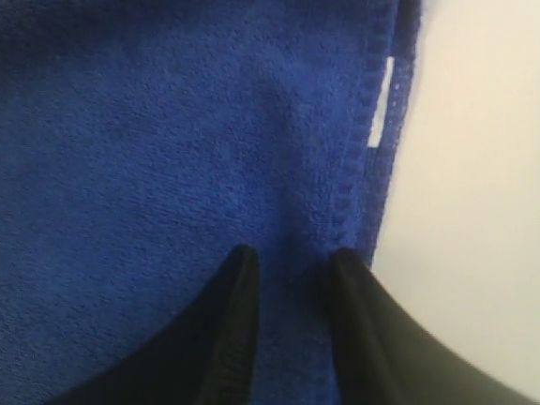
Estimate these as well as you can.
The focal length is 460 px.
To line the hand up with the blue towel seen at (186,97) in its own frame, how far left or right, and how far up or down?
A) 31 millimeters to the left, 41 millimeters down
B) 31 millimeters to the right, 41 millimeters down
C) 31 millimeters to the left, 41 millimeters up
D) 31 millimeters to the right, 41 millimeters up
C
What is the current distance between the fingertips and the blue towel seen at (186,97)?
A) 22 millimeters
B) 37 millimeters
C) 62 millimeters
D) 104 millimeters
C
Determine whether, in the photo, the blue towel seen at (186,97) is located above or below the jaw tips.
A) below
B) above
B
